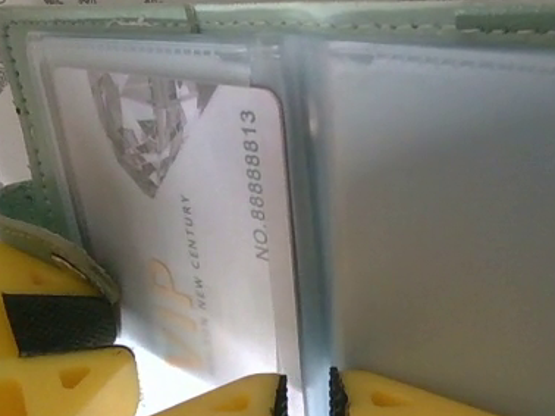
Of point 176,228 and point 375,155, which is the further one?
point 176,228

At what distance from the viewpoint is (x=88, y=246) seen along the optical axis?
0.131 meters

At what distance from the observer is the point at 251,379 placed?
0.087m

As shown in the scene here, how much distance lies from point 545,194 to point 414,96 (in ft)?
0.062

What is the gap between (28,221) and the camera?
0.142 metres

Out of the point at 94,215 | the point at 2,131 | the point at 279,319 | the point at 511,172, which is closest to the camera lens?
the point at 511,172

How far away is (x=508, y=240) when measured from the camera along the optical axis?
0.222ft

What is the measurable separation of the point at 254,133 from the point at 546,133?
41 mm

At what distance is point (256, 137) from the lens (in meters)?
0.085

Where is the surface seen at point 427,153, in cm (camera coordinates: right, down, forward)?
(1.9, -0.7, 7.0)

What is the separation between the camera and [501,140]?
0.064 meters

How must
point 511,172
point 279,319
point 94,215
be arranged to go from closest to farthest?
point 511,172, point 279,319, point 94,215

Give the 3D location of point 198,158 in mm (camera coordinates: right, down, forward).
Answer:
(-13, -8, 95)

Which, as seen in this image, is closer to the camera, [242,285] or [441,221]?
[441,221]

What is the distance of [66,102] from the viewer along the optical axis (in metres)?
0.115

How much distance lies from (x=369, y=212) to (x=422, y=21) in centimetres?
2.6

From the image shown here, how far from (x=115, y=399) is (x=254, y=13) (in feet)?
0.240

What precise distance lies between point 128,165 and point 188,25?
31 mm

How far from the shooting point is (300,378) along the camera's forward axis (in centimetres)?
9.9

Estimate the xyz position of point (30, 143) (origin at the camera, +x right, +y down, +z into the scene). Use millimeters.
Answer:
(-56, -15, 131)

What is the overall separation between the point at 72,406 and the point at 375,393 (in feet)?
0.166

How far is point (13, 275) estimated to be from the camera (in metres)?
0.122
